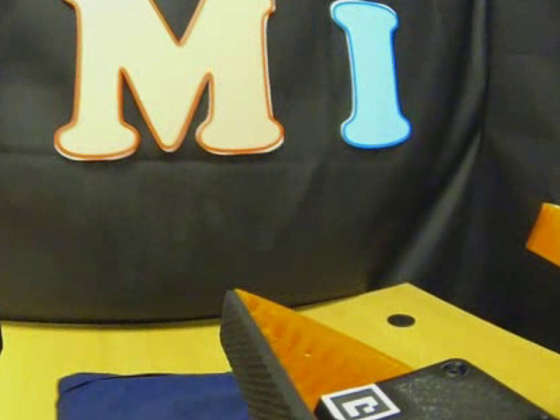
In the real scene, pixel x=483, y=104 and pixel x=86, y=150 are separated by 89 cm, point to point.
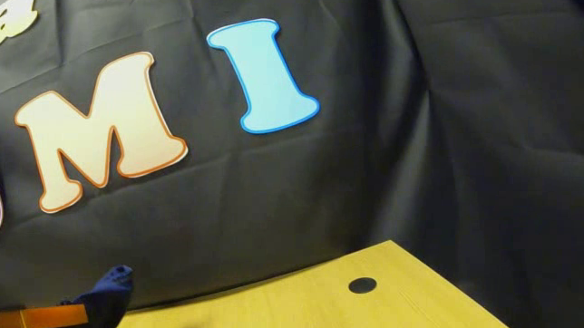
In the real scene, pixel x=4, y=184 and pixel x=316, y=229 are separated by 75 cm, point to point.
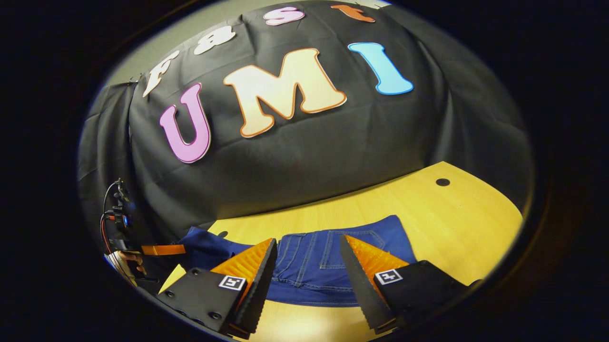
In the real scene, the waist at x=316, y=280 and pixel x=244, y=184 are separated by 44 cm, point to point.
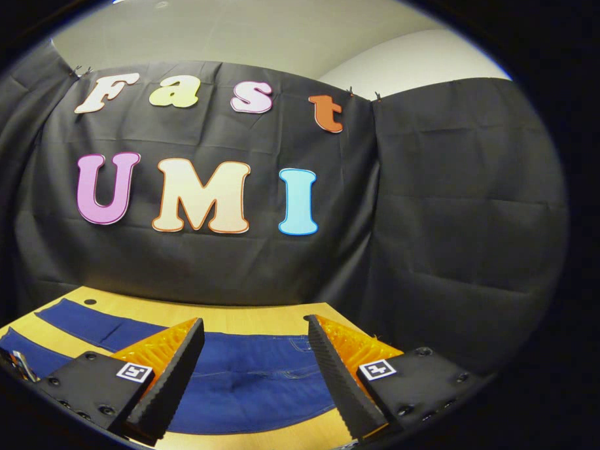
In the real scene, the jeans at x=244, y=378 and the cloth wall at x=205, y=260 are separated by 49 cm, point to point.
